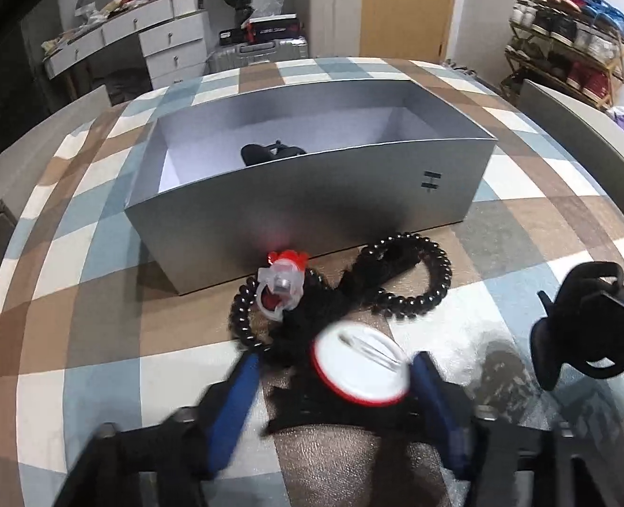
Operator: How much distance separates the camera from the open grey box at (316, 198) (cm)? Number only.
Robot: 12.9
Operator: Compare the depth of the black beaded coils at (406, 274) and the spot at (474, 208); which is closer to the camera?
Robot: black beaded coils at (406, 274)
Operator: the camera and the spot at (178, 116) less than 10 cm apart? Answer yes or no.
Robot: No.
Operator: What's the depth to the spot at (231, 64) (cm)? Number only.
Robot: 111.0
Operator: For the spot at (161, 135) and the spot at (284, 135), which is farther from the camera?
Robot: spot at (284, 135)
